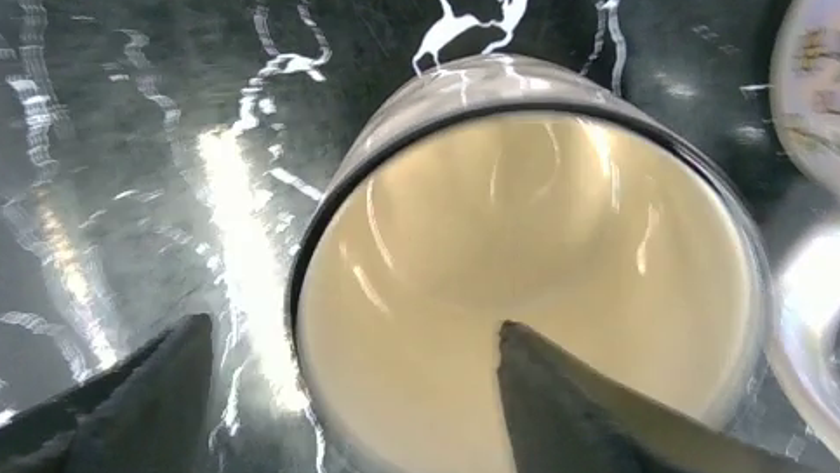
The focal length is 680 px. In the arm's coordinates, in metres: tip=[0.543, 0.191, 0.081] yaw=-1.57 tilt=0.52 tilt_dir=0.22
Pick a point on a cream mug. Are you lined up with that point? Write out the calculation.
Cream mug: at (505, 190)
Spot straight below the gripper: (351, 337)
Error right in the picture ≈ 0.037 m
Error up in the picture ≈ 0.017 m
Picture right, in the arm's axes = (cos(yaw), sin(yaw)) = (cos(-1.57), sin(-1.57)) = (0.001, -1.000)
Picture up, in the arm's axes = (-sin(yaw), cos(yaw)) = (1.000, 0.001)
Move = error right × picture right + error up × picture up = 0.037 × (0.001, -1.000) + 0.017 × (1.000, 0.001) = (0.017, -0.037) m
New position = tip + move = (0.543, 0.191) + (0.017, -0.037) = (0.560, 0.154) m
Distance to move = √(0.017² + (-0.037)²) = 0.041 m
Lined up (within 0.02 m)? 0.041 ≥ 0.02, so no
